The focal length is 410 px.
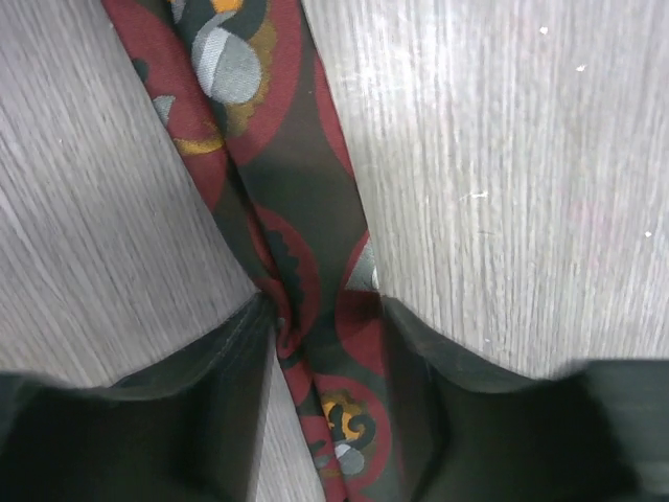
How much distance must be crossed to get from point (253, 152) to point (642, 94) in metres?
0.13

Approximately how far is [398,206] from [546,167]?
5.5cm

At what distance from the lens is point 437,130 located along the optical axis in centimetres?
13.4

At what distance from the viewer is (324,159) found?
121 mm

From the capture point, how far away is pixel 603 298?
0.17 meters

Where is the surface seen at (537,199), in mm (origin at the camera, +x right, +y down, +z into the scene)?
(74, -20, 150)

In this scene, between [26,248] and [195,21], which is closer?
[195,21]

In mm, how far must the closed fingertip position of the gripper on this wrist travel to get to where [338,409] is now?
47

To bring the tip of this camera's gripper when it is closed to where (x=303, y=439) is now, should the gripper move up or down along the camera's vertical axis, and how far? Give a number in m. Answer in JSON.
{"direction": "down", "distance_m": 0.066}

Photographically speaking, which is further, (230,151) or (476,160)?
(476,160)

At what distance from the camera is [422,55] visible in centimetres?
12.5

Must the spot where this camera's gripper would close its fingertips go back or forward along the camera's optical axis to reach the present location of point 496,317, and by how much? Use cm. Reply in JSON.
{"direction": "forward", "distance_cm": 2.0}

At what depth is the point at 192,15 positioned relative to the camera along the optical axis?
100 millimetres

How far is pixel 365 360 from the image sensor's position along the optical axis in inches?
6.14

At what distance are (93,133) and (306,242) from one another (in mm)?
71

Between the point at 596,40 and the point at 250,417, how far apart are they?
0.16 meters

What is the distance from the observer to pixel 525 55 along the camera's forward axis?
128 millimetres

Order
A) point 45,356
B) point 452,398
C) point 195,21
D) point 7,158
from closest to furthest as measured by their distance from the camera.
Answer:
point 452,398 → point 195,21 → point 7,158 → point 45,356

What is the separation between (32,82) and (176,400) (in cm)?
10.8

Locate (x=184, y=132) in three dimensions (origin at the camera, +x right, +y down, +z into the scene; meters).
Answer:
(-0.042, -0.034, 0.114)

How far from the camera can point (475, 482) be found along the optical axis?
0.206 feet

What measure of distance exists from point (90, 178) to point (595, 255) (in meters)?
0.19

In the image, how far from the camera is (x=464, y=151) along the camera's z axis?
0.454ft

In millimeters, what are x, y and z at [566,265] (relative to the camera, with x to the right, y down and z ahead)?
(92, 5, 163)

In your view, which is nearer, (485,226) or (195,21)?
(195,21)

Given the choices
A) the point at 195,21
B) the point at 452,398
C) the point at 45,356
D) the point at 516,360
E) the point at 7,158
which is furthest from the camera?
the point at 516,360

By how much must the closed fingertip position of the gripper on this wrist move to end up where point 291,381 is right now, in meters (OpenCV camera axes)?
(-0.014, 0.031, 0.010)
